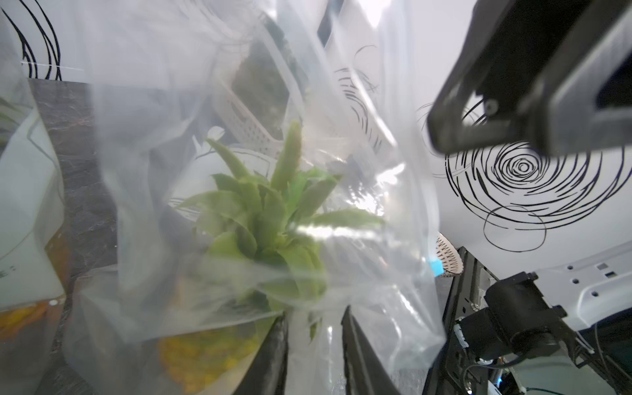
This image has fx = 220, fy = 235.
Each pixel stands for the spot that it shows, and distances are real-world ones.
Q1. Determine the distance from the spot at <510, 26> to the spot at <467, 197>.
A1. Around 24.7 in, point to point.

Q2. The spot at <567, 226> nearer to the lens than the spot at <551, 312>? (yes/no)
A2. No

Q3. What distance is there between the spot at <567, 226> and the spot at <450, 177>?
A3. They're about 10.0 in apart.

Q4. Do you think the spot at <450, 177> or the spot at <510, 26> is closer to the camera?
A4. The spot at <510, 26>, it seems.

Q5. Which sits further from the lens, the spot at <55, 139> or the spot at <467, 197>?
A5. The spot at <467, 197>, it's more distant.

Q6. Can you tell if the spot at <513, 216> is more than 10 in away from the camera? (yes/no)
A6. Yes

